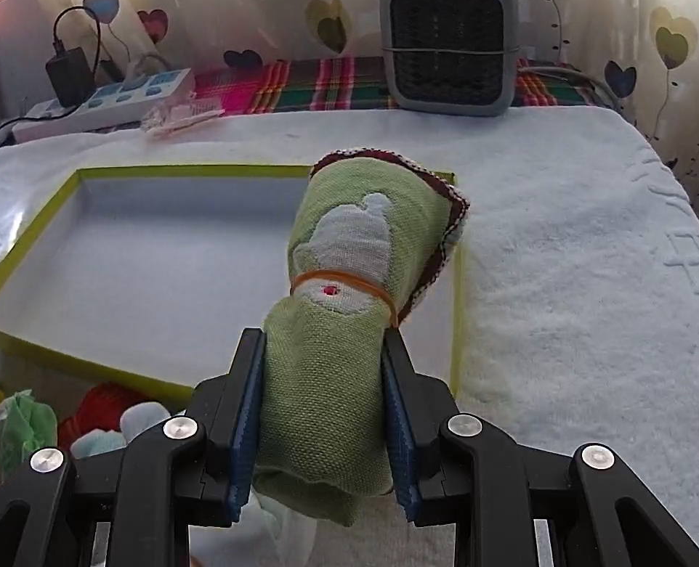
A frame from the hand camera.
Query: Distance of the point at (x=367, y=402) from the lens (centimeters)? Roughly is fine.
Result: Approximately 10 cm.
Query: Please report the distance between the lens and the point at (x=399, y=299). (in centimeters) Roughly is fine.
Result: Approximately 12 cm.
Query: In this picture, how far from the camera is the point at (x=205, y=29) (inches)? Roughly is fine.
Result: Approximately 17 in.
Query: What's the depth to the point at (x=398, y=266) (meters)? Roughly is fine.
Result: Approximately 0.12 m.
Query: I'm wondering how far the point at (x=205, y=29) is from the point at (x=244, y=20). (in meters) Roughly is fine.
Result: Approximately 0.05 m.
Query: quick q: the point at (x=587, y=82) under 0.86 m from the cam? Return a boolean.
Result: True
